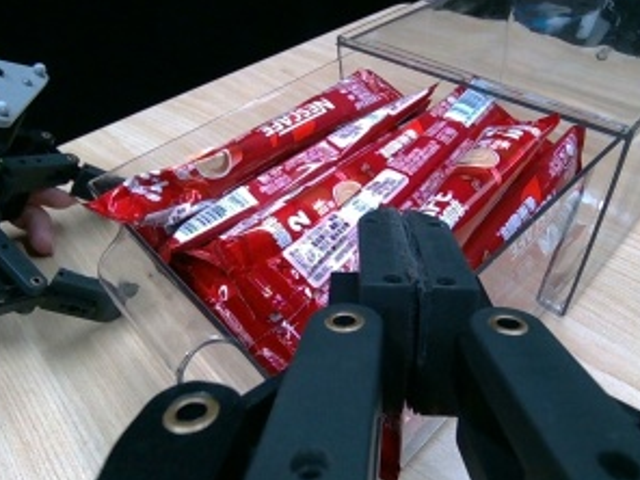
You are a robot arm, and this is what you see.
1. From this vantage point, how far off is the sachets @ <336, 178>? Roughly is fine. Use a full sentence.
The sachets @ <336, 178> appears at a camera distance of 17 centimetres.
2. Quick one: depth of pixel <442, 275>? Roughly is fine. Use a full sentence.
The range from the camera to pixel <442, 275> is 8 centimetres.
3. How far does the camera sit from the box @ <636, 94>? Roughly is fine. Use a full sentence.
The box @ <636, 94> has a depth from the camera of 31 centimetres.
